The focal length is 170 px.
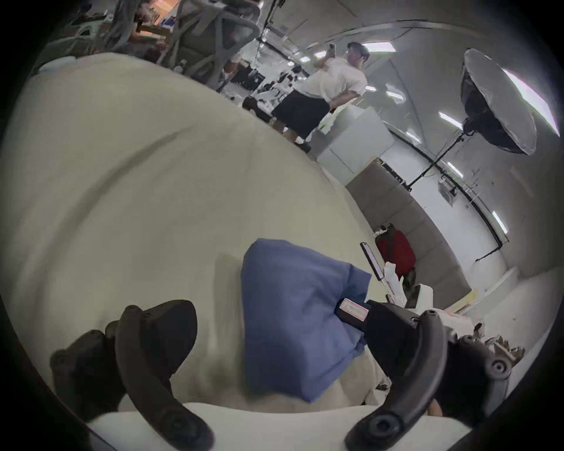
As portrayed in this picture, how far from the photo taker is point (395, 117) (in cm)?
528.5

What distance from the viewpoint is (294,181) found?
1.554 ft

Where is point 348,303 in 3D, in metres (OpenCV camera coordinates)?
(0.089, 0.104, 0.198)

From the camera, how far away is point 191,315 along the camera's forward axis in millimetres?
76

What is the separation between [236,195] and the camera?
24.5cm

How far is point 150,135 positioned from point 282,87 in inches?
137.95

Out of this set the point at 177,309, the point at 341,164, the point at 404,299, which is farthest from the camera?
the point at 341,164

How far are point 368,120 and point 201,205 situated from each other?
11.000ft

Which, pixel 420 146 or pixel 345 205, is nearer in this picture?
pixel 345 205

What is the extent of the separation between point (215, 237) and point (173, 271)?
62 millimetres

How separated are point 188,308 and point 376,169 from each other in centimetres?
133.2

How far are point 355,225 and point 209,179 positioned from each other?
64.7 centimetres

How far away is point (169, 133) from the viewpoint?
0.712ft

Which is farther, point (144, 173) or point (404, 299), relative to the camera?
point (404, 299)

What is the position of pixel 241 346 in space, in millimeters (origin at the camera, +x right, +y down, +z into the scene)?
(-36, 105, 119)

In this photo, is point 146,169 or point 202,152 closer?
point 146,169

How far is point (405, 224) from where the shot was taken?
80.8cm

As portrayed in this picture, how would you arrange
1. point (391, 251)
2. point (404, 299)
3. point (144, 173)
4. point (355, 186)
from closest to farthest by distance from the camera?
point (144, 173) → point (404, 299) → point (391, 251) → point (355, 186)

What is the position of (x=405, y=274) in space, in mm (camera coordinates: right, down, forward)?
(624, 250, 682)

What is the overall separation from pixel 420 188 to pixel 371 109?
4.214m

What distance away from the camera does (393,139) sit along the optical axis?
101.75 inches

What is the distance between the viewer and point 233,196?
240mm

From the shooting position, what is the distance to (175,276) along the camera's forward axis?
0.388ft
